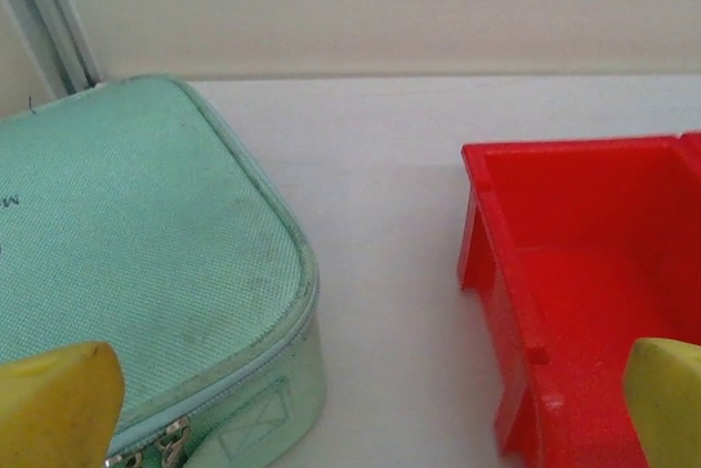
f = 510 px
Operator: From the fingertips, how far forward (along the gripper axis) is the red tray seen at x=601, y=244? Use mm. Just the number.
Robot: 196
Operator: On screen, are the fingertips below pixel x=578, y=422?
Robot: no
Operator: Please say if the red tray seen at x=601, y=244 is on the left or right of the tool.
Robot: right
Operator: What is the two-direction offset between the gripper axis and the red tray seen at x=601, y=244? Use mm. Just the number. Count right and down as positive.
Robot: [145, 100]
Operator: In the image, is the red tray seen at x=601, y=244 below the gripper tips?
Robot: no
